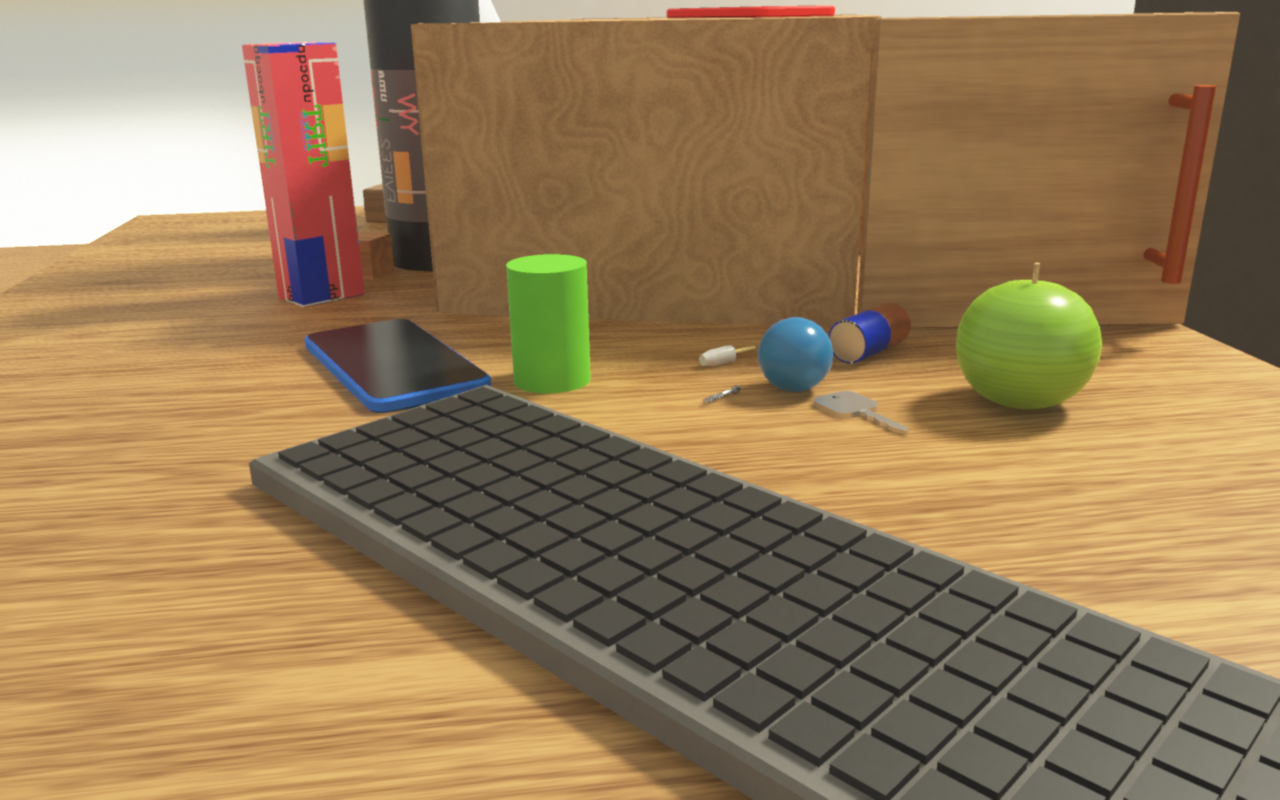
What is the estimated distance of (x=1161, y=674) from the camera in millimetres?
285

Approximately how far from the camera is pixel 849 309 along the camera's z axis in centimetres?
65.2

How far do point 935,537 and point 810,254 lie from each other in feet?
0.95

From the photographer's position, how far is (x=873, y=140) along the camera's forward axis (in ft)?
1.98

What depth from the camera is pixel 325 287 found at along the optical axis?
73.0 cm

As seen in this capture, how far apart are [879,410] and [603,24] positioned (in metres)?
0.29

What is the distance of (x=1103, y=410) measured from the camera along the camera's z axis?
51.6 cm

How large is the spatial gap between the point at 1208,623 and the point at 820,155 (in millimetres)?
371

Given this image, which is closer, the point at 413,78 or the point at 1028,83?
the point at 1028,83

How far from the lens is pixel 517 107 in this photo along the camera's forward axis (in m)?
0.64

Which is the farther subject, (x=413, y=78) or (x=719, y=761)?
(x=413, y=78)

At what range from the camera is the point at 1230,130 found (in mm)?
1028

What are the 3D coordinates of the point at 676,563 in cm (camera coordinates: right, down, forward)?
(1.2, 5.6, 34.5)

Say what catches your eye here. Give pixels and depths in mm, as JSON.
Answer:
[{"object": "box", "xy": [305, 170], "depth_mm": 698}, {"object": "plug", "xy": [723, 355], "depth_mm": 586}]

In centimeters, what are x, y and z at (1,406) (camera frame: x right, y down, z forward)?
(-34.3, 0.3, 54.5)

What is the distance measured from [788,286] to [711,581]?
1.154 ft

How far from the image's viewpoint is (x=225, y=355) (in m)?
0.62

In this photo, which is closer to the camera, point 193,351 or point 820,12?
point 193,351
